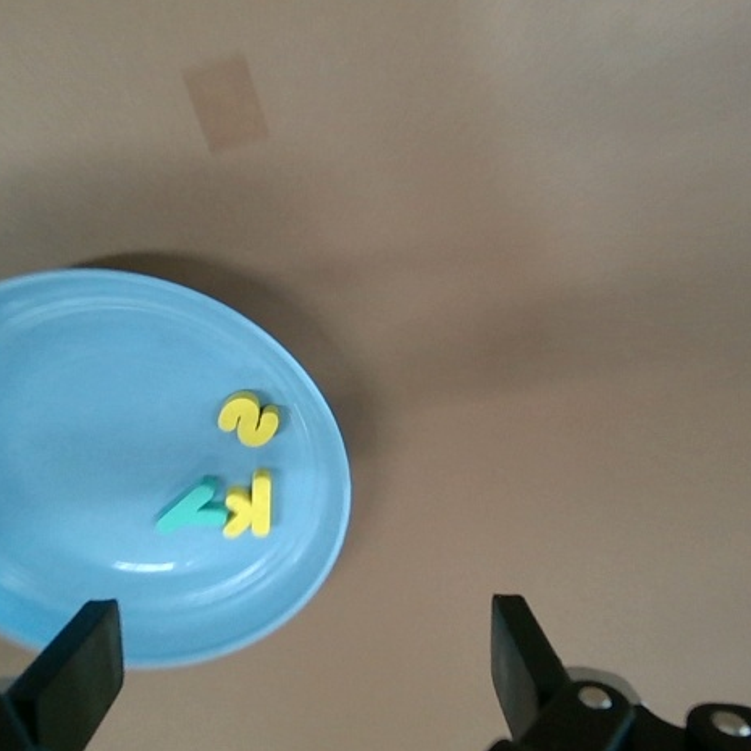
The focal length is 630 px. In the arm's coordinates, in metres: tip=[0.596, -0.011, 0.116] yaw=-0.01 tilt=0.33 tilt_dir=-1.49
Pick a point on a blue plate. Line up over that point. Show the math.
Blue plate: at (44, 414)
Where the gripper would land: (315, 420)
Offset right in the image ~ -0.118 m
Offset up in the image ~ 0.000 m
Image right, in the arm's axes = (cos(yaw), sin(yaw)) = (cos(-0.01), sin(-0.01)) = (1.000, -0.010)
Image up, in the arm's axes = (-sin(yaw), cos(yaw)) = (0.010, 1.000)
Move = offset right * image right + offset up * image up = -0.118 * (1.000, -0.010) + 0.000 * (0.010, 1.000) = (-0.118, 0.001) m
Target = tip + move = (0.596, -0.011) + (-0.118, 0.001) = (0.478, -0.010) m
Length of the move = sqrt((-0.118)**2 + 0.001**2) = 0.118 m
Already lined up (within 0.02 m)? 0.118 >= 0.02, so no
